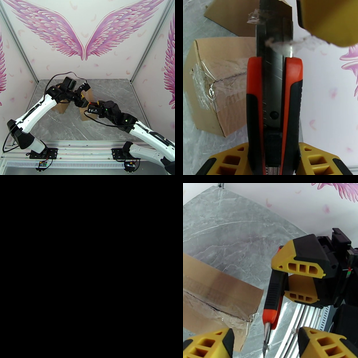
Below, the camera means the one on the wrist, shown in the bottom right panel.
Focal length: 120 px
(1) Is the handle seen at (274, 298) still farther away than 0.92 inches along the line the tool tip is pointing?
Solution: yes
